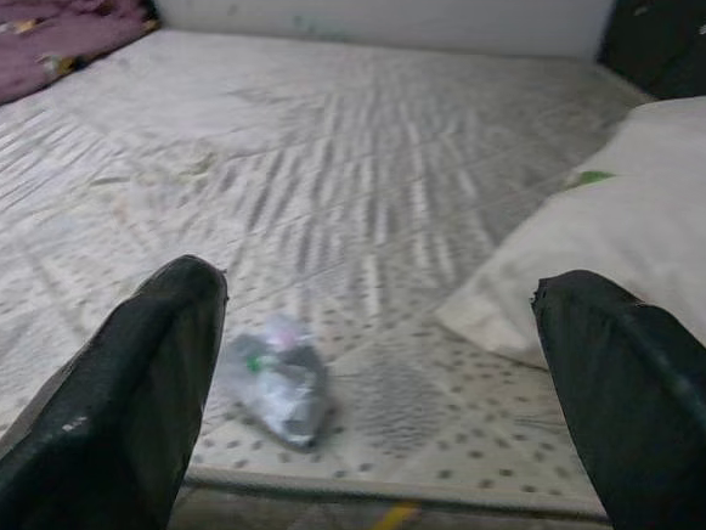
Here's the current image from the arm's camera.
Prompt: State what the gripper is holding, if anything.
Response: Nothing; it's empty.

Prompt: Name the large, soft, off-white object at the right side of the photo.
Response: It looks like a pillow.

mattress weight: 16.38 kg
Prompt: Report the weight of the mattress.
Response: The mattress weighs 16.38 kg.

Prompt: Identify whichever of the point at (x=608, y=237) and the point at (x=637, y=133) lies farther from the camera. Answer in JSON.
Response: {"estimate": "point at (x=637, y=133)"}

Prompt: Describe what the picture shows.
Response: Two dark gripper fingers reach over a pale patterned mattress with a crumpled silvery plastic wrapper on it, a white pillow to the right and purple fabric in the far left corner.

